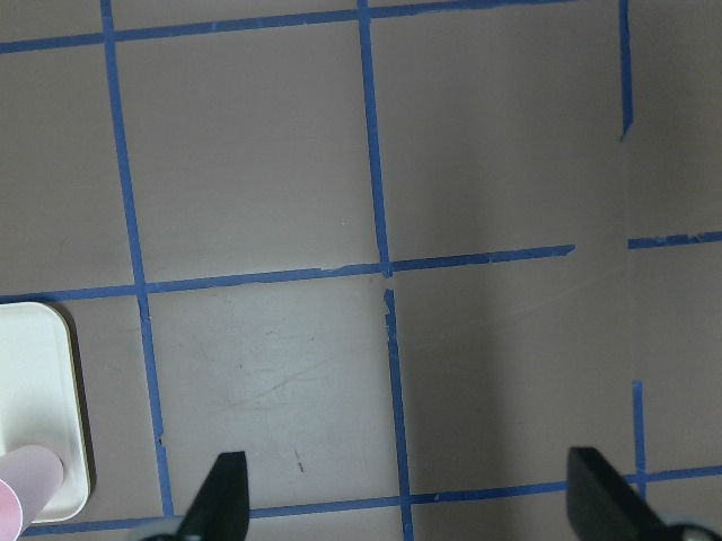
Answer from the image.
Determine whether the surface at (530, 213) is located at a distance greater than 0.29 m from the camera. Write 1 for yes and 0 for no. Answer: 1
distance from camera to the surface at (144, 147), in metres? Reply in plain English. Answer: Measured from the camera, the surface at (144, 147) is 0.500 m away.
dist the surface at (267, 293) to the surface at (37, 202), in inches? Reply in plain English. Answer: The Euclidean distance from the surface at (267, 293) to the surface at (37, 202) measures 9.4 in.
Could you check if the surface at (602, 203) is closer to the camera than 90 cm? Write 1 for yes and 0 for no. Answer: 1
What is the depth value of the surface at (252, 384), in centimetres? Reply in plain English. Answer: The estimated depth of the surface at (252, 384) from the camera is 52.2 cm.
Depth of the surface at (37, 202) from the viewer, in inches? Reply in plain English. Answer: The surface at (37, 202) is at a depth of 19.9 in.
